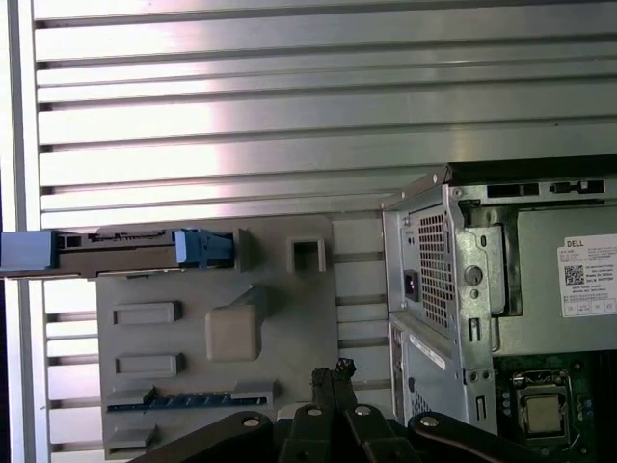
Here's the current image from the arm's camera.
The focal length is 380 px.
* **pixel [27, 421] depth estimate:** 34.8 cm
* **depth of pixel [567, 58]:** 36.5 cm
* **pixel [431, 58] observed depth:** 36.3 cm
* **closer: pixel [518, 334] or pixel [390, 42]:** pixel [518, 334]
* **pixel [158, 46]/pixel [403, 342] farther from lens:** pixel [158, 46]
